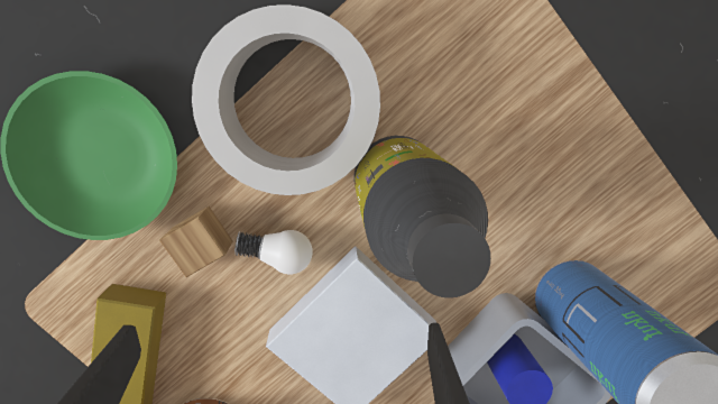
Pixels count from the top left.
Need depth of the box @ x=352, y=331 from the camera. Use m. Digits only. 0.347
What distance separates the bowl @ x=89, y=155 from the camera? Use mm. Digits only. 330
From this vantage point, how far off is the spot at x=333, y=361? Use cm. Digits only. 35.2
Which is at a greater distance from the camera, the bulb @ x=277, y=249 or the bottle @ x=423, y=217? bulb
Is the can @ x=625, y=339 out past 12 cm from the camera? yep
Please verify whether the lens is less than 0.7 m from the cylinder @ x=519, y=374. yep
